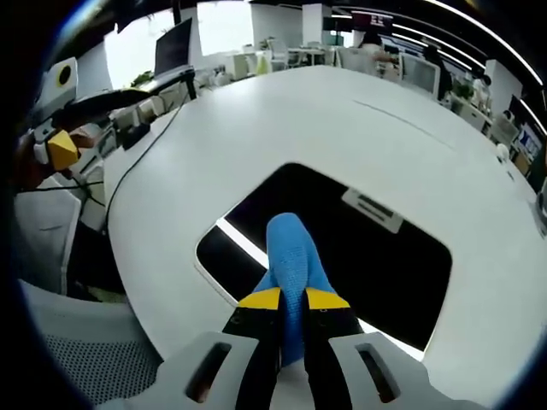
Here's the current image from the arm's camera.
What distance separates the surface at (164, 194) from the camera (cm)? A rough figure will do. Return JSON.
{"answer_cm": 21}
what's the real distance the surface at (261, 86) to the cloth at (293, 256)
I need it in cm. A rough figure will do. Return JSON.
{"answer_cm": 56}
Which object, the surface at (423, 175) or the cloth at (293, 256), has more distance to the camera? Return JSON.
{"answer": "surface at (423, 175)"}
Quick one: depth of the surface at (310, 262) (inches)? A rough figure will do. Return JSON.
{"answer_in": 5}
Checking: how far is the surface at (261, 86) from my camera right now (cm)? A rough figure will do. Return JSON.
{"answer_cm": 47}
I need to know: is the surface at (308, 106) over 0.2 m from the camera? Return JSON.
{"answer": true}
